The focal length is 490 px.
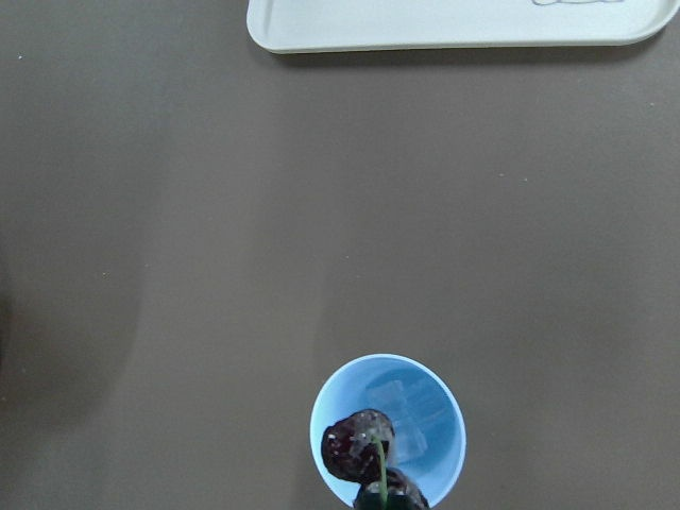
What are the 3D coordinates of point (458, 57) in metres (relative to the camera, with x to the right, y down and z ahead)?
(0.084, -0.141, 0.353)

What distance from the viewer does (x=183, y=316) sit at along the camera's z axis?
0.38 meters

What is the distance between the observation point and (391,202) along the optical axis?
1.142 feet

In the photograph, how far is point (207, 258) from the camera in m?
0.38

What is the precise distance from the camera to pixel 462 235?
32.9 centimetres

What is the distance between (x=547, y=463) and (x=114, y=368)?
12.65 inches

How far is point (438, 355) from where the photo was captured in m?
0.32

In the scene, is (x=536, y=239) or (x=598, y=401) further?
(x=536, y=239)

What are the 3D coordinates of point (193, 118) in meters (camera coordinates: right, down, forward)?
(-0.124, -0.113, 0.412)

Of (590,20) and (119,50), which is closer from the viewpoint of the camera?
(590,20)

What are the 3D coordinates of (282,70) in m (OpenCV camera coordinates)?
(-0.048, -0.147, 0.395)

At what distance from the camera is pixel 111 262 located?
1.348 ft

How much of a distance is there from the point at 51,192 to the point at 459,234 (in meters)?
0.36

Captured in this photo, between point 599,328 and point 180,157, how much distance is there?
0.34 meters

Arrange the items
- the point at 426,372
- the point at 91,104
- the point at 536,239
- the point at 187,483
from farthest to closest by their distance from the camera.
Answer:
1. the point at 91,104
2. the point at 187,483
3. the point at 536,239
4. the point at 426,372

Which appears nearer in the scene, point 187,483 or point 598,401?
point 598,401

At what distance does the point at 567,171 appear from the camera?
317 millimetres

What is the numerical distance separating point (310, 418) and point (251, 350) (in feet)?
0.21

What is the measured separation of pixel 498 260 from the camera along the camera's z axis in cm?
32.0

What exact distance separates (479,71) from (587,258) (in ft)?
0.49

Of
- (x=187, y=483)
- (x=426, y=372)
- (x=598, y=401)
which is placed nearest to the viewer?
(x=426, y=372)

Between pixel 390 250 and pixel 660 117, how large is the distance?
0.618 ft

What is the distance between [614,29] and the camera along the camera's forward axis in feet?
1.05
